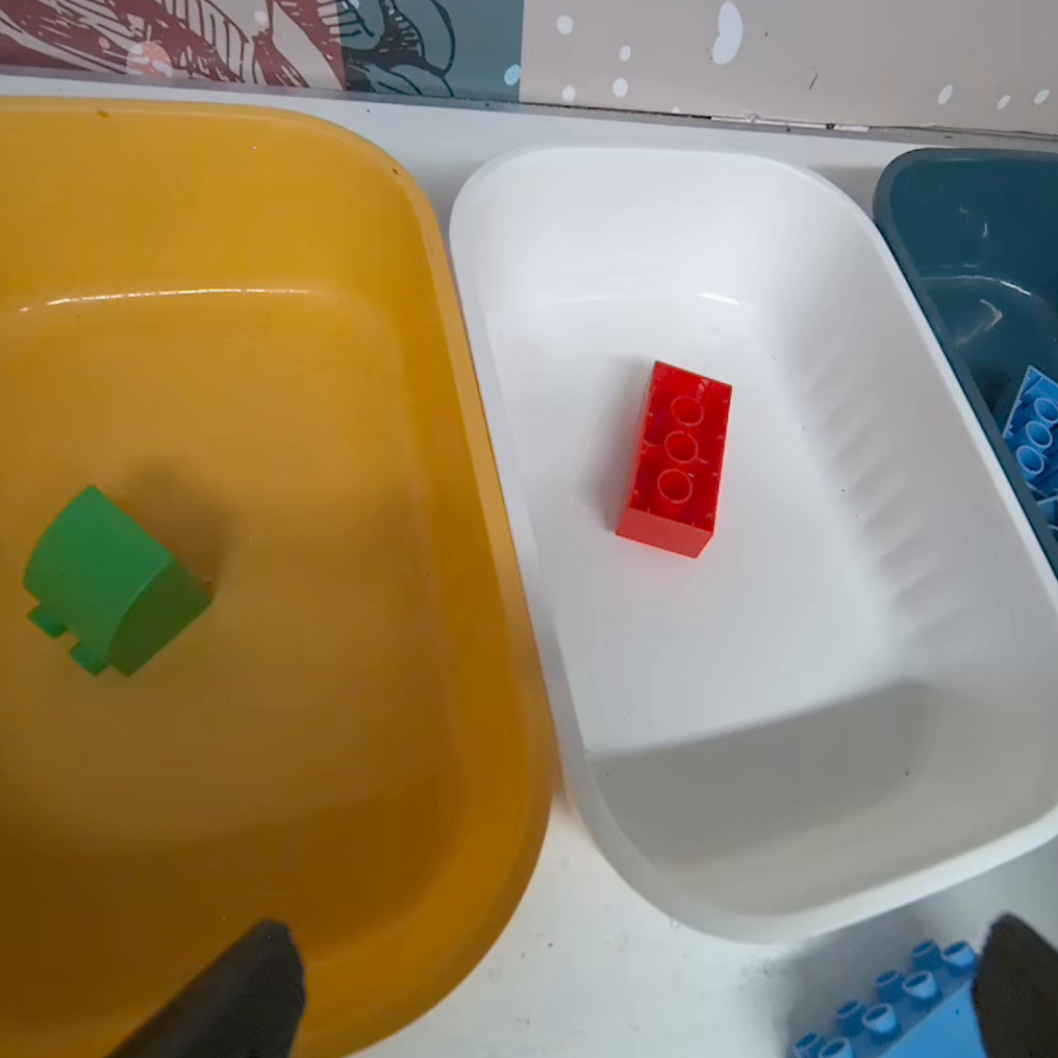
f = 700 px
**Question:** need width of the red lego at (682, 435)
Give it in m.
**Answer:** 0.032 m.

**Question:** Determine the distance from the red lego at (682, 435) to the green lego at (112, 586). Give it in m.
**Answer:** 0.178 m.

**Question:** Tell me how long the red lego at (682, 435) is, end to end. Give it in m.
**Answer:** 0.065 m.

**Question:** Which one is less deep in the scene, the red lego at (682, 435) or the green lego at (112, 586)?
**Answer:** The green lego.

